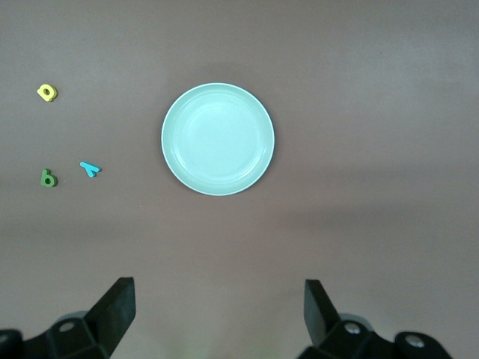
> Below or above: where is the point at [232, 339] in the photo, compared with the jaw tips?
The point at [232, 339] appears below the jaw tips in the photo.
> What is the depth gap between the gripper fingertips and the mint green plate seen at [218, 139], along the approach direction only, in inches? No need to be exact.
Close to 15 inches.
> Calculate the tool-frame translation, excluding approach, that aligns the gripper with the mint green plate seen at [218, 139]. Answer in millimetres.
Aligning the claw with the mint green plate seen at [218, 139] in the gripper's frame takes 28 millimetres left and 92 millimetres up.
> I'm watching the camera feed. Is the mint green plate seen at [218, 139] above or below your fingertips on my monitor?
The mint green plate seen at [218, 139] appears above the fingertips in the frame.
